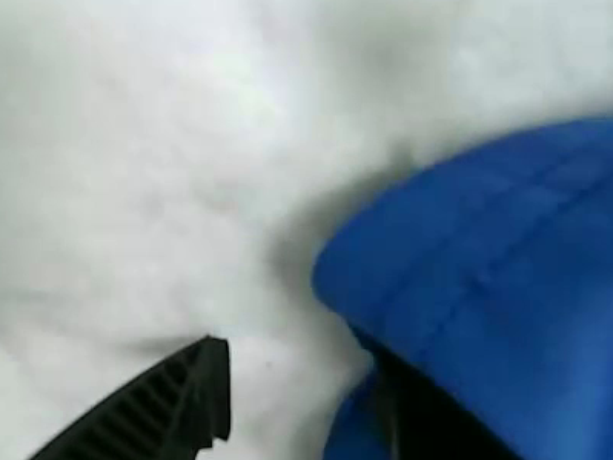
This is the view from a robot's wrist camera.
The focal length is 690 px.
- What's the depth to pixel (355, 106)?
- Approx. 0.111 m
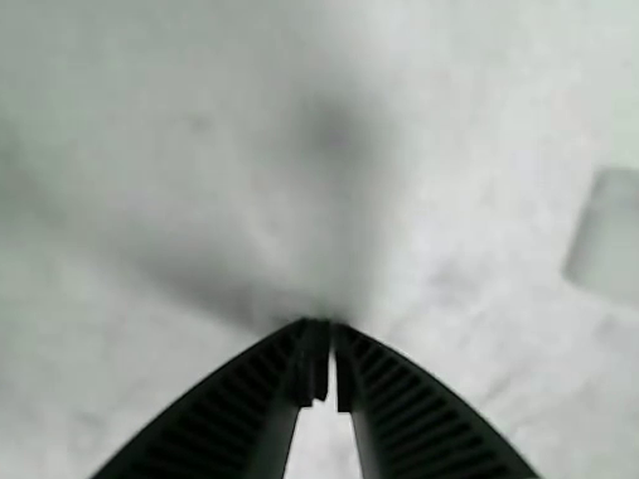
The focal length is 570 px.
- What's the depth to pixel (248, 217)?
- Approx. 0.163 m
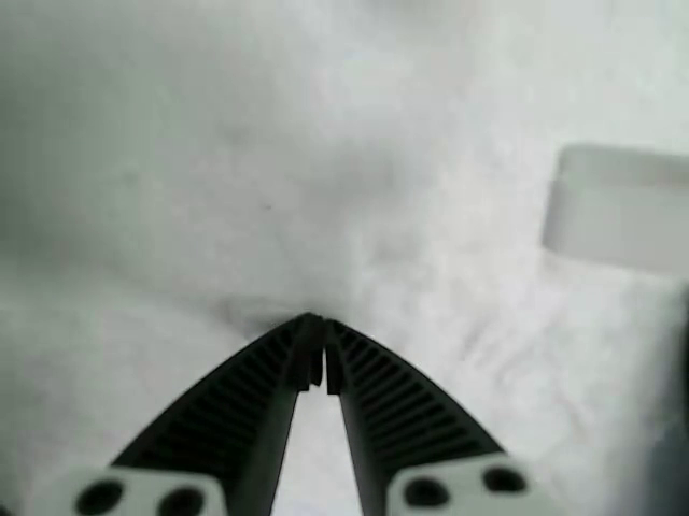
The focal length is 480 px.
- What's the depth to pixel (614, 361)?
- Approx. 0.180 m
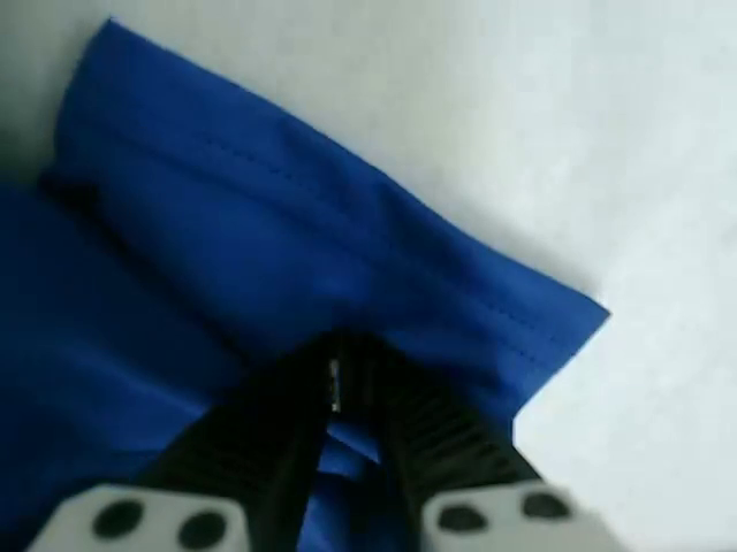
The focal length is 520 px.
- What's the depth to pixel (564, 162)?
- Approx. 0.109 m
